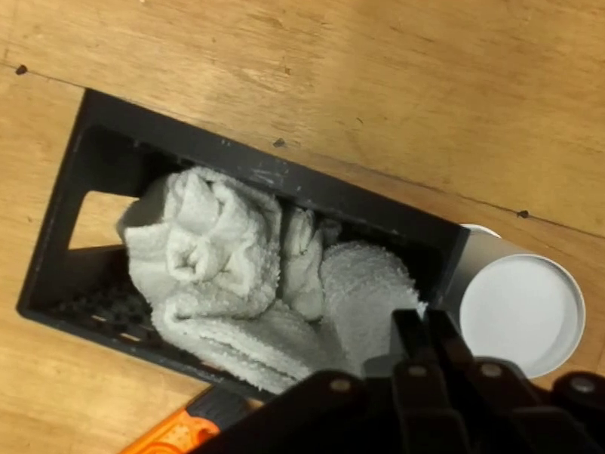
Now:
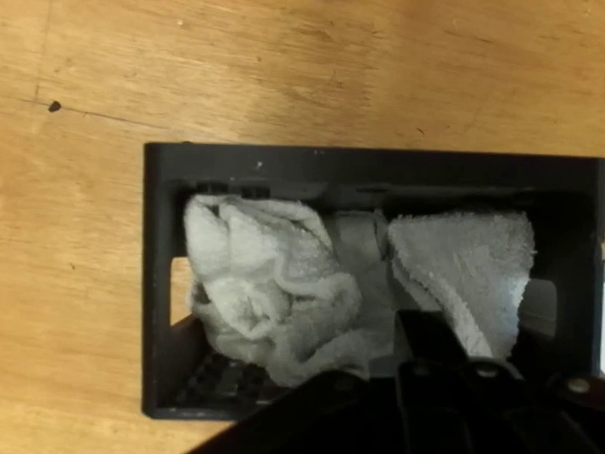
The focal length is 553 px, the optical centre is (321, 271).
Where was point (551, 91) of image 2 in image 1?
[486, 93]
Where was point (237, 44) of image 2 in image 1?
[194, 25]
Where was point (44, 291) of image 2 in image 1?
[1, 239]
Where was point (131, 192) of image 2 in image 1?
hidden
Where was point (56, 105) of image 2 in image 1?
[22, 68]
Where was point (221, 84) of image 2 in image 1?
[176, 61]
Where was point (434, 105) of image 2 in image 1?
[375, 97]
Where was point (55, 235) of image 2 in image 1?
[15, 189]
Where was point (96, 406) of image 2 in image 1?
[43, 348]
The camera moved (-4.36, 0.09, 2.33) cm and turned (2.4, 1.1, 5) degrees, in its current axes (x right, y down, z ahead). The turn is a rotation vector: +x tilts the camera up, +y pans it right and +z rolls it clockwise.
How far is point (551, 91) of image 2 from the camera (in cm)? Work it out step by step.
Same point in image 1: (486, 93)
Lens distortion: small
Corrected for the turn = (486, 93) rotated by (-2.4, -1.1, -5) degrees = (458, 106)
Shift in x = 458 - 551 = -93 px
Pixels from centre = 458 - 321 = 137 px
Depth = (focal length * move right - pixels from centre * move ahead) / shift = (553 * (-4.36) - 137 * 2.33) / (-93) = (-2411.08 - 319.21) / (-93) = -2730.29 / (-93) = 29.4 cm
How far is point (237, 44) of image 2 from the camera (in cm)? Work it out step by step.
Same point in image 1: (194, 25)
Lens distortion: small
Corrected for the turn = (194, 25) rotated by (-2.4, -1.1, -5) degrees = (165, 63)
Shift in x = 165 - 237 = -72 px
Pixels from centre = 165 - 321 = -156 px
Depth = (focal length * move right - pixels from centre * move ahead) / shift = (553 * (-4.36) - (-156) * 2.33) / (-72) = (-2411.08 - (-363.48)) / (-72) = -2047.6 / (-72) = 28.4 cm
